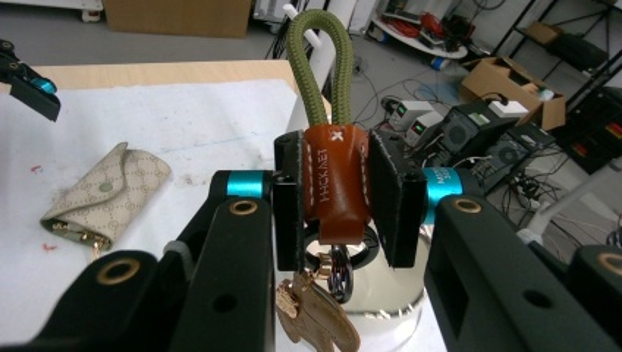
Query: Check which of the keychain at (335, 182) and pixel (489, 65) is farther from the camera.
Result: pixel (489, 65)
Query: Check which of pixel (34, 81) and pixel (81, 99) is farther from the camera.
Result: pixel (81, 99)
Query: Check which of pixel (160, 173) and pixel (593, 147) is farther from the camera.
Result: pixel (593, 147)
Query: What's the camera's distance to pixel (566, 154) in centimetres? Leave out the unit.
Result: 232
Query: Estimate the distance between the camera and pixel (539, 40). Measure in centimetres. Leave out the unit.
Result: 242
Query: Straight-line distance, the keychain at (335, 182) to pixel (593, 147) in centimetres? Leave out the unit.
Result: 287
